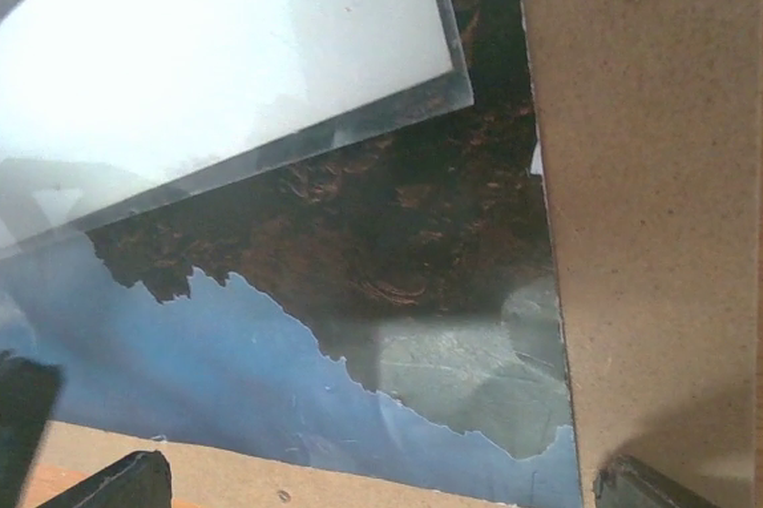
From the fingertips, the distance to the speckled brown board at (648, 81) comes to 3.0 inches.
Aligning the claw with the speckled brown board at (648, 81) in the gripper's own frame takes 1.4 inches to the right and 2.7 inches up.
